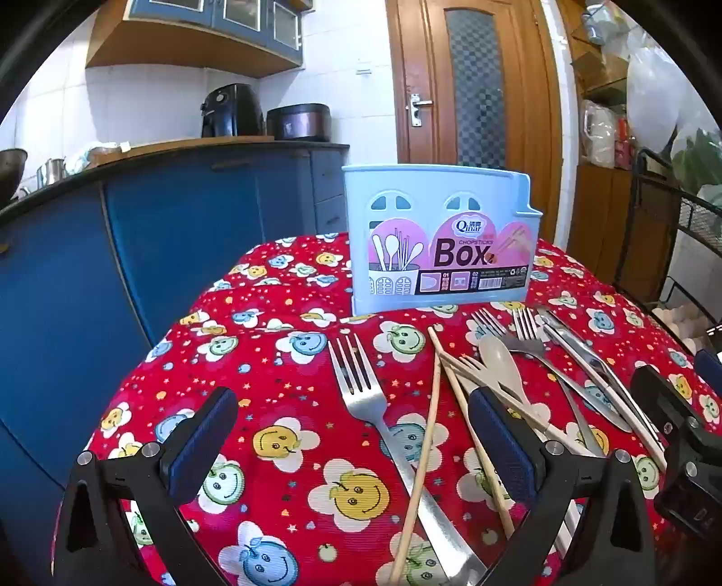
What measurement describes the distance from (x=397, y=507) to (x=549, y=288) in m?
0.323

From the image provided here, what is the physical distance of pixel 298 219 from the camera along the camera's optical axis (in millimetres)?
1004

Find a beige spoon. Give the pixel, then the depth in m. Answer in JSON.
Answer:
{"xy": [499, 365], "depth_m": 0.178}

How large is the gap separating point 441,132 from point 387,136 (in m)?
0.279

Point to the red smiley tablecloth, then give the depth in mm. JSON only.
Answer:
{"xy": [280, 361], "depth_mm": 198}

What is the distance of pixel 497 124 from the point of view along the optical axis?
3.308 ft

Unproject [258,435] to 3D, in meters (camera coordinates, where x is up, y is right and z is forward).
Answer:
(-0.075, -0.057, 0.146)

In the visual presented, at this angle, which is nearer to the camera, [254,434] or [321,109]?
[254,434]

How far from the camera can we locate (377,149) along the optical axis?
4.175ft

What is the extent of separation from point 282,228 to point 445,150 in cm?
89.1

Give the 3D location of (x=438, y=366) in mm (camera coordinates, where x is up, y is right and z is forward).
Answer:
(-40, 57, 183)

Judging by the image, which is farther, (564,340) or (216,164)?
(216,164)

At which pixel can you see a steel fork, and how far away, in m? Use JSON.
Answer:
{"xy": [361, 388], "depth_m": 0.181}

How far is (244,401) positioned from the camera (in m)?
0.171

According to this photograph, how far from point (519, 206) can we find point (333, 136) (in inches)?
53.58

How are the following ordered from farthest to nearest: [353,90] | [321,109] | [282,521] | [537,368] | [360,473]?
[353,90], [321,109], [537,368], [360,473], [282,521]

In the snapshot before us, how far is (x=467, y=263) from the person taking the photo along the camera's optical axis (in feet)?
0.755

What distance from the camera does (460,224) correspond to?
0.686ft

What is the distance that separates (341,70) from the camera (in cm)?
107.2

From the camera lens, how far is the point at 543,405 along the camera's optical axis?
0.145 metres
